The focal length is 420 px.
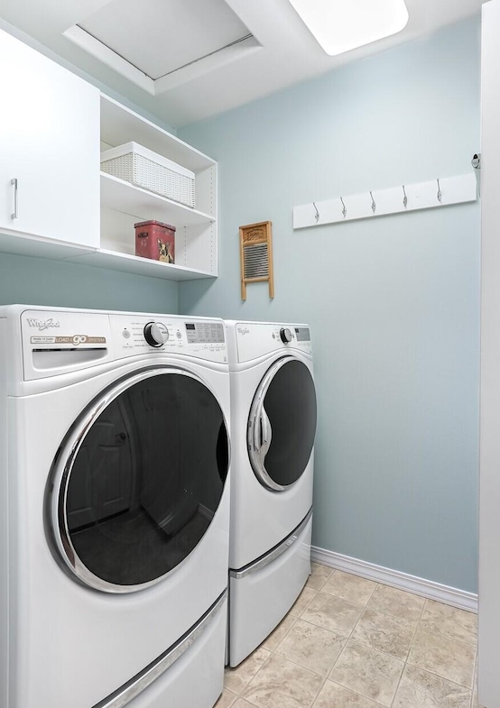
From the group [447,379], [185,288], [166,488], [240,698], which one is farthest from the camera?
[185,288]

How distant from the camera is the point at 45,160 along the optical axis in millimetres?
1551

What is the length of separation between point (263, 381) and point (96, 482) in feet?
2.52

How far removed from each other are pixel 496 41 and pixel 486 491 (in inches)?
50.5

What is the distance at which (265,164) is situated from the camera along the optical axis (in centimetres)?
239

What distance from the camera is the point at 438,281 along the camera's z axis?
190cm

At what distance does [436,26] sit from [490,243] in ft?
4.40

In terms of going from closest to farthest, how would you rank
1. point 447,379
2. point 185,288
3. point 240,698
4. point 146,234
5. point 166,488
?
1. point 166,488
2. point 240,698
3. point 447,379
4. point 146,234
5. point 185,288

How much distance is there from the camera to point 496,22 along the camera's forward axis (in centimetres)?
117

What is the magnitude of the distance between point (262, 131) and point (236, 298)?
957 mm

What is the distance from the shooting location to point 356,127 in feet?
6.90

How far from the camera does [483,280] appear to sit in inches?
47.3

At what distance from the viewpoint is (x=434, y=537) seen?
1.93 meters

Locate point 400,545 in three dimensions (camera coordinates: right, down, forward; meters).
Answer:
(0.73, 0.92, 2.02)

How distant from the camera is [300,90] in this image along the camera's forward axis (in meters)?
2.26

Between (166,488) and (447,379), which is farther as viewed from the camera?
(447,379)

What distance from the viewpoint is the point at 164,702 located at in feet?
3.79

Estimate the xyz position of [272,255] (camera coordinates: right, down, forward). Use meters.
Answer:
(0.13, -0.56, 2.38)

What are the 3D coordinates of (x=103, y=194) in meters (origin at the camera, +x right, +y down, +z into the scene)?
(-0.72, -0.79, 2.11)

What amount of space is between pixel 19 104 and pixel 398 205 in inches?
62.3

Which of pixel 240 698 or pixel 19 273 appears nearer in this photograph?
pixel 240 698

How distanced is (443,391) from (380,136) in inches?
49.9

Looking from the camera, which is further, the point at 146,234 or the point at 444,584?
the point at 146,234
